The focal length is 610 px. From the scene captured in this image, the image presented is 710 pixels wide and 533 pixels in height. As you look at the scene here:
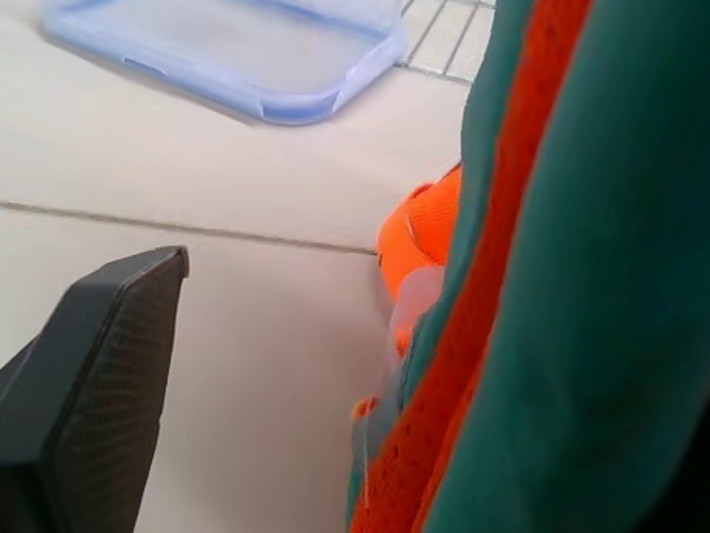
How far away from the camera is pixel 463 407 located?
69 mm

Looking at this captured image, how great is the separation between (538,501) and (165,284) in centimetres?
5.5

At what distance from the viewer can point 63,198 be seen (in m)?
0.222

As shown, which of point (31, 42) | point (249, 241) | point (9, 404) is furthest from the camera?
point (31, 42)

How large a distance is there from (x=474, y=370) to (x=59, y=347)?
0.150 feet

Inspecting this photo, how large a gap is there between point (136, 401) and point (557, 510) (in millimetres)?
48

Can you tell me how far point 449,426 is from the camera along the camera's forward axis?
7.2cm

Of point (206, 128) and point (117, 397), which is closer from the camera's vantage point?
point (117, 397)

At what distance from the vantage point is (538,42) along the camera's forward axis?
0.196 feet

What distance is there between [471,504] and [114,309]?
0.147 feet

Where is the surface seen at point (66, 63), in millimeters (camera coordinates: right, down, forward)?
(-152, -107, 303)

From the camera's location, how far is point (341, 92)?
0.963 feet

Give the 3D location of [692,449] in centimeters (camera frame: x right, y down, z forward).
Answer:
(3.6, 1.9, 6.8)

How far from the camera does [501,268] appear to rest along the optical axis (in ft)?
0.215

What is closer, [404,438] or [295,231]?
[404,438]

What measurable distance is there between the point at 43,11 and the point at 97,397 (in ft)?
1.163

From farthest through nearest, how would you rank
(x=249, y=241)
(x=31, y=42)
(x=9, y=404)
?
1. (x=31, y=42)
2. (x=249, y=241)
3. (x=9, y=404)

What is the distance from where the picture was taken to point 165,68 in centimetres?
29.9

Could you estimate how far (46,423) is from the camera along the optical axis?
5.7 cm

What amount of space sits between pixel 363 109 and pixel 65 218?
155mm

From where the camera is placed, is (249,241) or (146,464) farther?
(249,241)

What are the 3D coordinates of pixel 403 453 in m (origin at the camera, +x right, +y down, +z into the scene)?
(0.006, 0.023, 0.077)

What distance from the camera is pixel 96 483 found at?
6.3 centimetres
